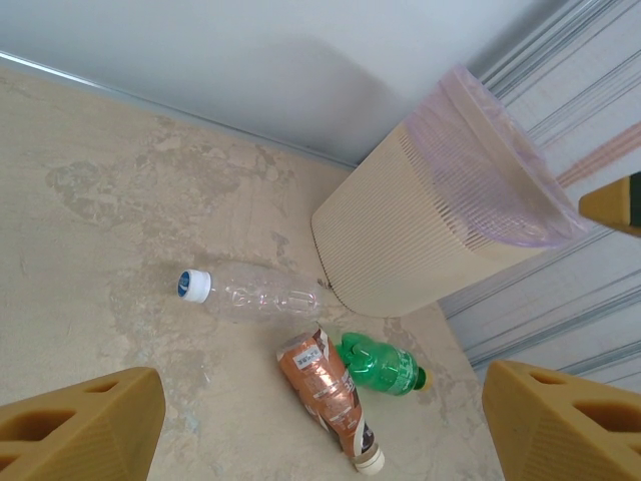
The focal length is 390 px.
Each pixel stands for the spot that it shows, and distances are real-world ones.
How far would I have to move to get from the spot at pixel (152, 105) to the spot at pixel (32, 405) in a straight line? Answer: 54.3 cm.
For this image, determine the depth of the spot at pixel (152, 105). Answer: 54.0 cm.
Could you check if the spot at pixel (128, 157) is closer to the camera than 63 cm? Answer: Yes.
